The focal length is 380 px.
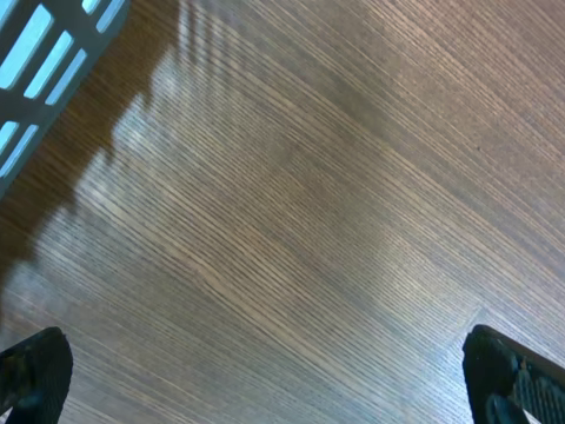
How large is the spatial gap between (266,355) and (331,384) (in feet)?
0.154

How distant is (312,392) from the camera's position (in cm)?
24.0

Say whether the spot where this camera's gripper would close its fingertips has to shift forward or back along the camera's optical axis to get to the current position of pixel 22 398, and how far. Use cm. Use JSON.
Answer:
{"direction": "back", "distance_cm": 2.0}

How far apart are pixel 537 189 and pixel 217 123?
0.212 meters

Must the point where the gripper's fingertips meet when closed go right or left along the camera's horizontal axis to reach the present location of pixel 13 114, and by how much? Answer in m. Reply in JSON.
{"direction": "left", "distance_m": 0.093}

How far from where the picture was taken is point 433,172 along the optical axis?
242 millimetres

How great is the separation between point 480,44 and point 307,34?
4.34 inches

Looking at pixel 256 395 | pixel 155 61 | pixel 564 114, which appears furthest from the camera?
pixel 564 114

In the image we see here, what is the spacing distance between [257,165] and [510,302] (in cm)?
19.3

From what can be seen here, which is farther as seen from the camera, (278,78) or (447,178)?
(447,178)

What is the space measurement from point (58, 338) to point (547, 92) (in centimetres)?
29.7

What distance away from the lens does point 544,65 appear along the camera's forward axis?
249 millimetres

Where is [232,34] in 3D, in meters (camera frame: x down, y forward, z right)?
(-0.100, 0.213, -0.028)

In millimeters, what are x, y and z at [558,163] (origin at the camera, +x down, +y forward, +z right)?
(-32, 257, 182)

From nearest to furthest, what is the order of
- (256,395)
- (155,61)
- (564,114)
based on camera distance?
(155,61), (256,395), (564,114)

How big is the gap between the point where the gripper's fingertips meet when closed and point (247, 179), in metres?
0.138

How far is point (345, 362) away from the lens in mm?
242

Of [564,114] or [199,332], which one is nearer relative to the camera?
[199,332]

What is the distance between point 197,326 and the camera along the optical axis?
0.224 metres

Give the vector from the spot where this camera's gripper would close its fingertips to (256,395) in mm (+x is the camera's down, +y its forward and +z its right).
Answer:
(79, 138, -12)

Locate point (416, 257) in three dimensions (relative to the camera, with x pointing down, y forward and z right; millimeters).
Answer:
(29, 244, 84)

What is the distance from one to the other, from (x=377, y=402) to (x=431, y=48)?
0.738 ft

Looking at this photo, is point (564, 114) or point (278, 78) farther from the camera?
point (564, 114)

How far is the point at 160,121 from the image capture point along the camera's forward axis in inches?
8.29

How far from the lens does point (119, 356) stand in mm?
217

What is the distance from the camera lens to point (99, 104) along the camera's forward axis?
0.670 feet

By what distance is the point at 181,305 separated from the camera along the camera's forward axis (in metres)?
0.221
